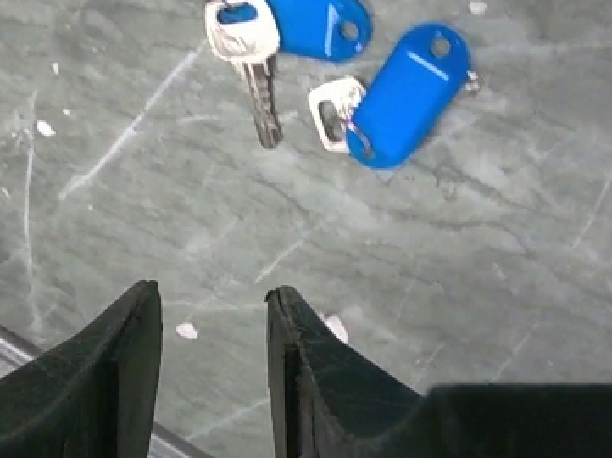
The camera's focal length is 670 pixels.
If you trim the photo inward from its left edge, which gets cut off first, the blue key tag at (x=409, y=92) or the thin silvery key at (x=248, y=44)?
the thin silvery key
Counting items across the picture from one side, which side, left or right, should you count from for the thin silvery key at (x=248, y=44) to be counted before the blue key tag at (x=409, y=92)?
left
